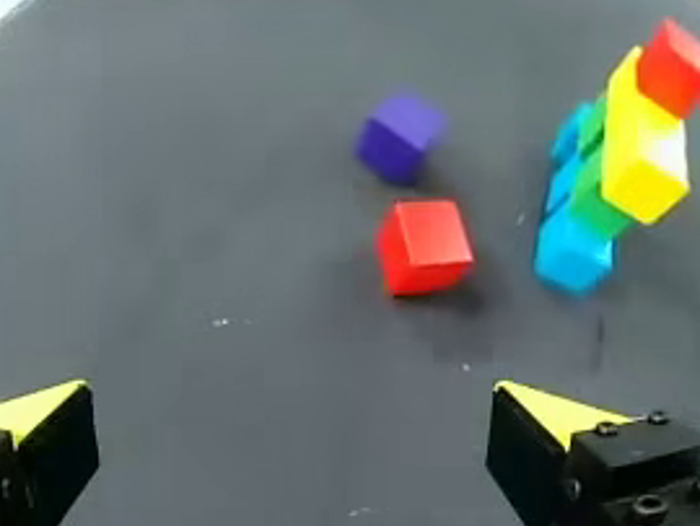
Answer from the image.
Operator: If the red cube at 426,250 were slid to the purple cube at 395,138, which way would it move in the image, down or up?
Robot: Up.
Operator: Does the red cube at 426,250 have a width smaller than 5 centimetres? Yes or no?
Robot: Yes.
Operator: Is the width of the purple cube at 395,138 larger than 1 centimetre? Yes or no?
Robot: Yes.
